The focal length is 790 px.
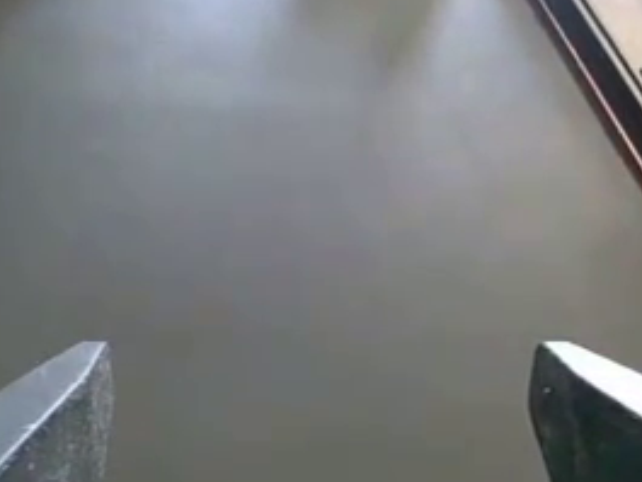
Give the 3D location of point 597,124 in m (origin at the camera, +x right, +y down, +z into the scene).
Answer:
(0.171, -0.072, 0.503)

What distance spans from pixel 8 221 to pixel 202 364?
94 mm

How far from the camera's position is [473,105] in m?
0.47

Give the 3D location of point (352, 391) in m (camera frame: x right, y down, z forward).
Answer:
(0.012, 0.062, 0.324)

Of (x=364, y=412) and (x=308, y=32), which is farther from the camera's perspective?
(x=308, y=32)

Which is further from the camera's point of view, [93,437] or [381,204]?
[381,204]

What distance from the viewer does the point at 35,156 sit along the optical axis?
32.4 centimetres

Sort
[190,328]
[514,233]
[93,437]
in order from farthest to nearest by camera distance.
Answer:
[514,233] → [190,328] → [93,437]

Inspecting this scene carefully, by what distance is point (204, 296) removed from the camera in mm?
319

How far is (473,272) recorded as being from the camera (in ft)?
1.28

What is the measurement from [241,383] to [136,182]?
100 millimetres

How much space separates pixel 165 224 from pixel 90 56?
0.10m

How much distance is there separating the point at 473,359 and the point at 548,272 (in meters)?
0.08

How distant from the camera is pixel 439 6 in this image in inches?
20.11

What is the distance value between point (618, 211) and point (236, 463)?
286 mm

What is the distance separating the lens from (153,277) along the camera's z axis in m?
0.32

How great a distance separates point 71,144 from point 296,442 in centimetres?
15.8

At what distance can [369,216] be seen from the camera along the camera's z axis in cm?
38.3

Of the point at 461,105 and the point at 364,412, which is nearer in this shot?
the point at 364,412

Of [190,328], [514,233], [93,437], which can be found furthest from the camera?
[514,233]

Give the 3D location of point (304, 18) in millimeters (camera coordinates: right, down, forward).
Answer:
(-10, -126, 450)

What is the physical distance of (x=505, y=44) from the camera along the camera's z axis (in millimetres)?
514

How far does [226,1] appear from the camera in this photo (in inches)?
16.99
